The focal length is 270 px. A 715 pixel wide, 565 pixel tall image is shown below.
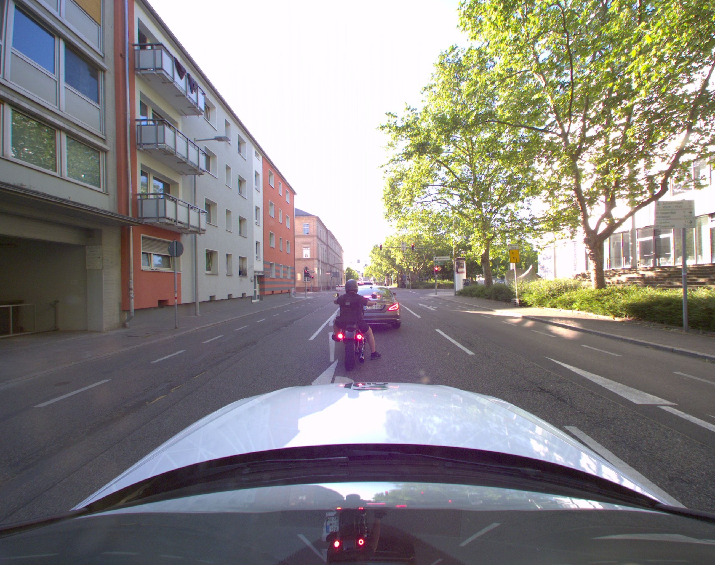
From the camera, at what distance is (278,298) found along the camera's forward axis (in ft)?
85.5

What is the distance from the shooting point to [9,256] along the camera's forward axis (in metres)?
9.13

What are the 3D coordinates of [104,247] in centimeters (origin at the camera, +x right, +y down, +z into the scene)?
(-861, -109, 895)

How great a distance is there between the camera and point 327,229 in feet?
195

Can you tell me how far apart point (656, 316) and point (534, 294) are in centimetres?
578

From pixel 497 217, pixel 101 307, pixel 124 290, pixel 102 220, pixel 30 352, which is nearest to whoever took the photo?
pixel 30 352

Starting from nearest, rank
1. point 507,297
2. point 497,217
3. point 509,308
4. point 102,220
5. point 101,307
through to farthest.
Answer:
point 102,220
point 101,307
point 509,308
point 507,297
point 497,217

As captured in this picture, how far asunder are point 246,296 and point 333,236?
5118 cm

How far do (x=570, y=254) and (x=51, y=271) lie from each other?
126ft

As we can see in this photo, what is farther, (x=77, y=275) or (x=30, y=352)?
(x=77, y=275)

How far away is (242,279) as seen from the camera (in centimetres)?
1831

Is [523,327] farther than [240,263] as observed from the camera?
No

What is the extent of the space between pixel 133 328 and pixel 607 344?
14.4 m

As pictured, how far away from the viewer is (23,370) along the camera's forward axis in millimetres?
5274

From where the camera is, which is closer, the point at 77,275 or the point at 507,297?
the point at 77,275

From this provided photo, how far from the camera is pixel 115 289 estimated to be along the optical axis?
9251 mm

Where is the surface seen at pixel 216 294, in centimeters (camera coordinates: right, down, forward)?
(-828, 75, 1518)

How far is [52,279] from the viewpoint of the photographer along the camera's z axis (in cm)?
907

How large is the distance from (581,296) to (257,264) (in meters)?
20.1

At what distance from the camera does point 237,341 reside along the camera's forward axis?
754 centimetres

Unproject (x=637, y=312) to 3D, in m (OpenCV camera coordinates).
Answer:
(9.00, 1.01, 8.77)

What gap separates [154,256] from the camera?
11.3m

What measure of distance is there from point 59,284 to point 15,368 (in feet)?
17.4
